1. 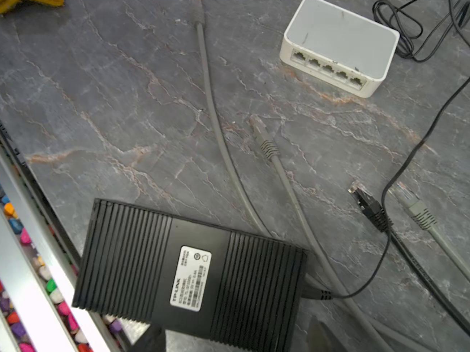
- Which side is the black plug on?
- Right.
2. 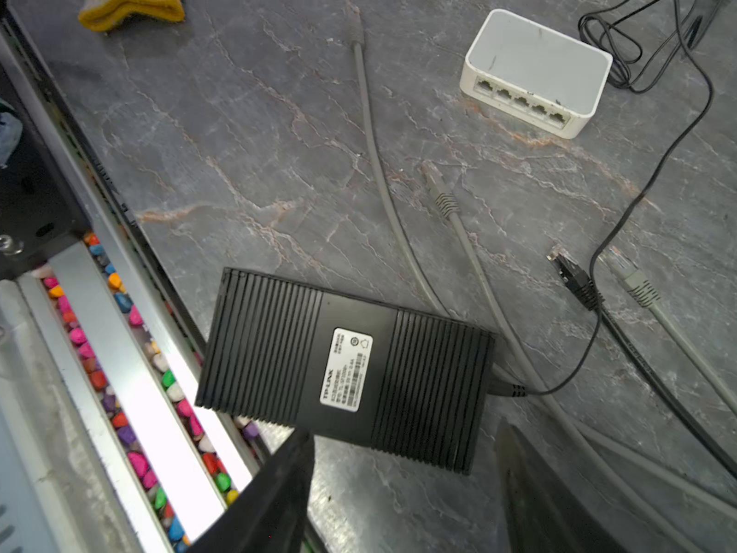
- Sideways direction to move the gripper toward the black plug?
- Right.
